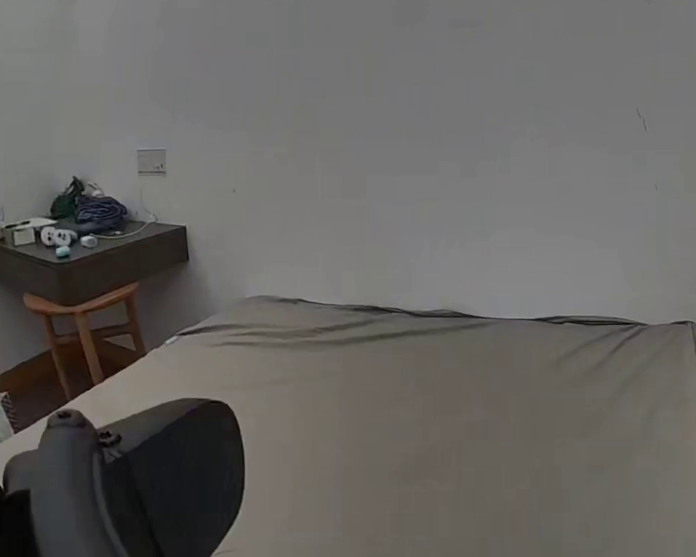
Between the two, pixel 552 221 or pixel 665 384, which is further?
pixel 552 221

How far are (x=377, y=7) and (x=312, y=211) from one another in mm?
696

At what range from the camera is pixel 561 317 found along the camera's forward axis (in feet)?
4.080

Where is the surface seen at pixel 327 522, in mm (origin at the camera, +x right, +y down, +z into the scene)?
(-57, 384, 630)

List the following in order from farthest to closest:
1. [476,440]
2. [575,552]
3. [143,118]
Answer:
[143,118] → [476,440] → [575,552]

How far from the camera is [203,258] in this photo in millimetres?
1688

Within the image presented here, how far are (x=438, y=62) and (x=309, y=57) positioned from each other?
43.5 centimetres

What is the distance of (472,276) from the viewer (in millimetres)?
1311

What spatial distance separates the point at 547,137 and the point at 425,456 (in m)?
0.925

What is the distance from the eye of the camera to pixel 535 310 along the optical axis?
126.9 cm

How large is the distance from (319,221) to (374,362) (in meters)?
0.542

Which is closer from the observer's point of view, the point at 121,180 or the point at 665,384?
the point at 665,384

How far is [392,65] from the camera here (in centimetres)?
120.6

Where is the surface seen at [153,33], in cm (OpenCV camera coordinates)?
(-88.1, -92.8, 151.7)

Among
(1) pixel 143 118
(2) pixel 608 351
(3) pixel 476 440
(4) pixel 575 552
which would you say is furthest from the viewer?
(1) pixel 143 118

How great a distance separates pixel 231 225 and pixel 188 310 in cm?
46.7

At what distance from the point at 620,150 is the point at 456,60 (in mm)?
572

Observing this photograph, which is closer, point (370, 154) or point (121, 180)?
point (370, 154)

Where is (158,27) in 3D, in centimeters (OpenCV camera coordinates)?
(-85.4, -94.6, 150.0)

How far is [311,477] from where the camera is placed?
2.410 ft

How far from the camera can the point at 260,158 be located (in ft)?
4.806

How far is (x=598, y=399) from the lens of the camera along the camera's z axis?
0.823 m

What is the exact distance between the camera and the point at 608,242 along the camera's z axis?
112.0 centimetres
